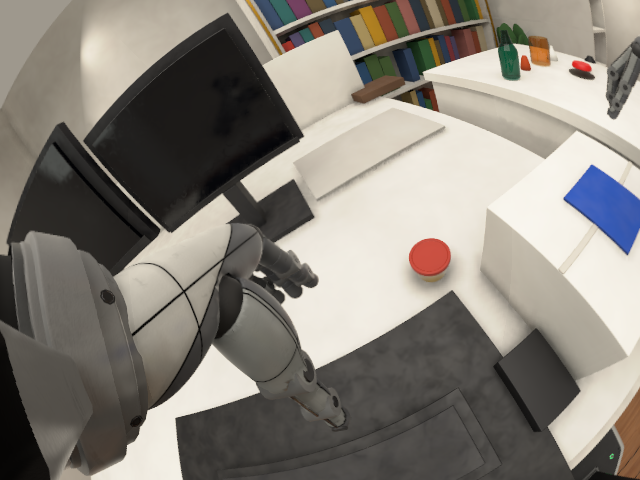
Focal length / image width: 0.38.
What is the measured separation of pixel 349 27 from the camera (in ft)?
4.12

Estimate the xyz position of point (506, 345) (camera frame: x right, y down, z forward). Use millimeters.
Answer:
(304, 172, 292)

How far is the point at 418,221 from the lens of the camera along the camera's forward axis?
1.774 ft

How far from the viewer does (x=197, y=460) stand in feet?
1.15

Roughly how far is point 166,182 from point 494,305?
838mm

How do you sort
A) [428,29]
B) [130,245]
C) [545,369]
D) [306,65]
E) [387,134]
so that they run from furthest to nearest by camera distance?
1. [428,29]
2. [306,65]
3. [387,134]
4. [130,245]
5. [545,369]

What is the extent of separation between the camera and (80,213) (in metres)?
0.49

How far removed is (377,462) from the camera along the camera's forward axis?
9.42 inches

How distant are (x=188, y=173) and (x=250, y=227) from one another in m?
0.61

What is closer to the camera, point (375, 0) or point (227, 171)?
point (227, 171)

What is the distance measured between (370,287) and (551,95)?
75.5cm

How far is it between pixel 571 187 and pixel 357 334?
45.4cm

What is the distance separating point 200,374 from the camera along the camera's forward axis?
0.53 metres

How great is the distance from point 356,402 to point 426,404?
0.12m

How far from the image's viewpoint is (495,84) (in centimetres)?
52.0

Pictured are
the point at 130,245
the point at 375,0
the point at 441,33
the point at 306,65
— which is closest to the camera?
the point at 130,245

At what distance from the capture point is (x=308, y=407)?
0.345ft

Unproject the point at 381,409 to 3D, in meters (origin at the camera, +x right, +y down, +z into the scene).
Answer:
(0.099, 0.274, 0.321)

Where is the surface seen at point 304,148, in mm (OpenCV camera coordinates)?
(-73, -432, 1100)

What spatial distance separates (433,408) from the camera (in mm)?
267

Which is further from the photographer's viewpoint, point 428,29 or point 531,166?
point 428,29

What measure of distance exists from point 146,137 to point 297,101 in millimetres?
904
